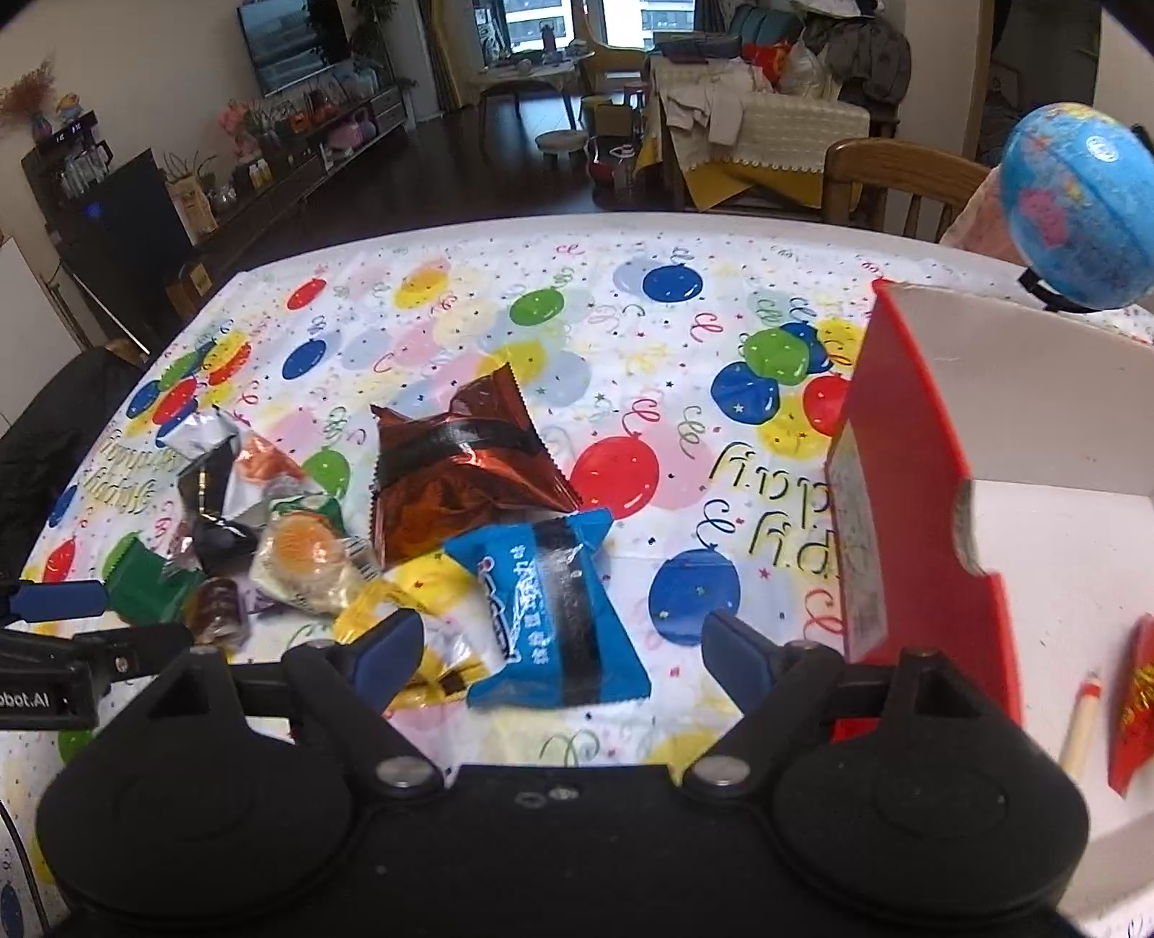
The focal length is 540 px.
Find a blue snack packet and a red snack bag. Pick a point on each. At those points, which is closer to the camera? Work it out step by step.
Blue snack packet: pixel (562, 639), depth ≈ 18.3 cm
Red snack bag: pixel (470, 464), depth ≈ 22.1 cm
Depths: 18.3 < 22.1
Closer to the camera: blue snack packet
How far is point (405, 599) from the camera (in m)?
0.21
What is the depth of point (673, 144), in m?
1.50
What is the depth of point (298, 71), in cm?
244.2
